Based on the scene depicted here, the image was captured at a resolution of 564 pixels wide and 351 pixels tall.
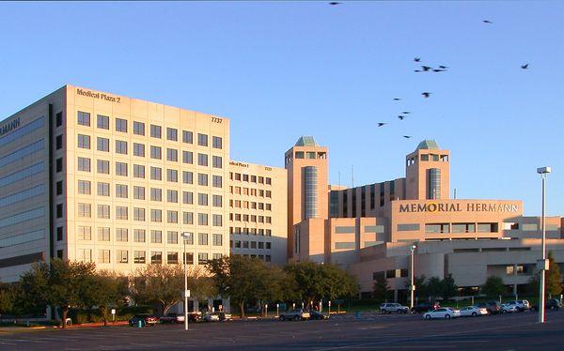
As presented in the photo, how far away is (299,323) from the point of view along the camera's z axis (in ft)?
250

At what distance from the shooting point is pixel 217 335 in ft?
176

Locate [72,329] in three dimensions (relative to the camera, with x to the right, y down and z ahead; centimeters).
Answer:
(-2179, 1611, 7881)

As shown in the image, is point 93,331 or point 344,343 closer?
point 344,343

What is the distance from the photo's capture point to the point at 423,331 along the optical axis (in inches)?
1912

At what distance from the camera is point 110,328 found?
79188mm

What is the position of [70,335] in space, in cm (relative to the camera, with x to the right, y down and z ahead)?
(-1754, 1332, 6288)

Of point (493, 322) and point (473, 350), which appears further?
point (493, 322)

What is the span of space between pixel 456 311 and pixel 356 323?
47.1 feet

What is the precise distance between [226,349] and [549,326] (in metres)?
22.6

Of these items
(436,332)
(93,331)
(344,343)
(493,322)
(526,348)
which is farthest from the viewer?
(93,331)

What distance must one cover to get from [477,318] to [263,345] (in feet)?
123

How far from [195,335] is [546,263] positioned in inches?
1024

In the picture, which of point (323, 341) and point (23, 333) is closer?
point (323, 341)

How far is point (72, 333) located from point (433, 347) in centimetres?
4248

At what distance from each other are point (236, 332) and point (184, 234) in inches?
701

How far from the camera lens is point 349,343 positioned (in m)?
39.3

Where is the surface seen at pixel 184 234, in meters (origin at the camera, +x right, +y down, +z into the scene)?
(-9.32, 5.63, 72.50)

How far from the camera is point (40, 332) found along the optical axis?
238ft

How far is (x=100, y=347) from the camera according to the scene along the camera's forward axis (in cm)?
4328

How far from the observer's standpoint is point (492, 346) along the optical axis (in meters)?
33.3

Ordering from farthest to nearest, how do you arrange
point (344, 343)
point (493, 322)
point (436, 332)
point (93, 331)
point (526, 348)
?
point (93, 331), point (493, 322), point (436, 332), point (344, 343), point (526, 348)

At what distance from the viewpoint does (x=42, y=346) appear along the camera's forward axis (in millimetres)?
46125
